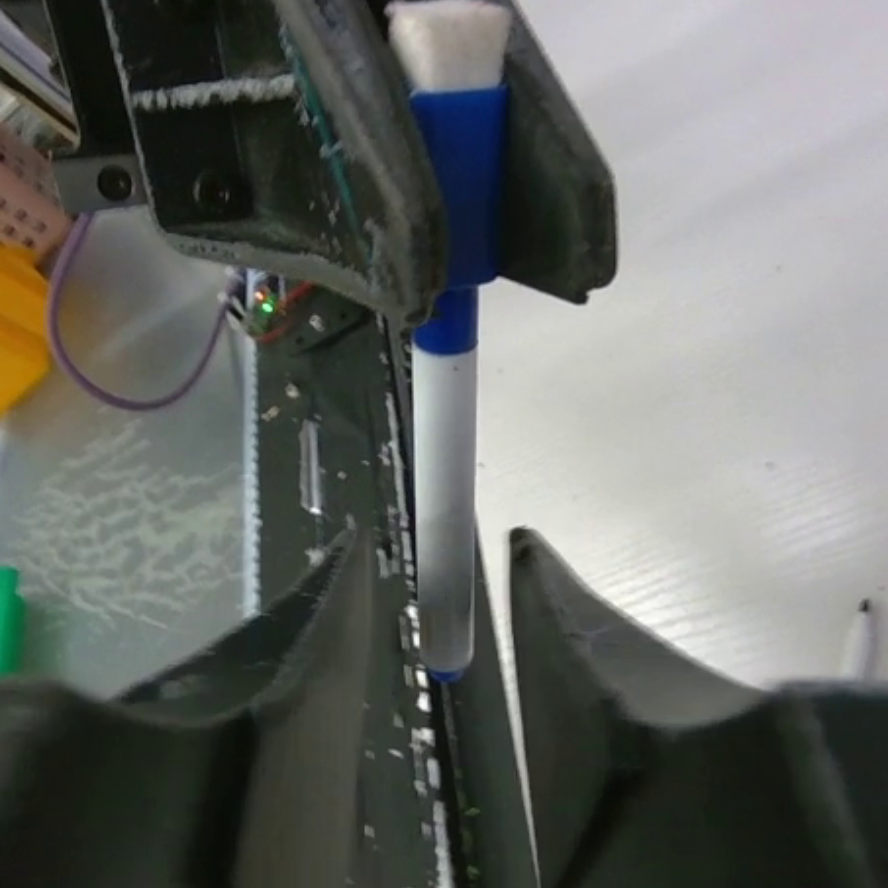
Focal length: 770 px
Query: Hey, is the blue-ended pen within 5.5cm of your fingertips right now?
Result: No
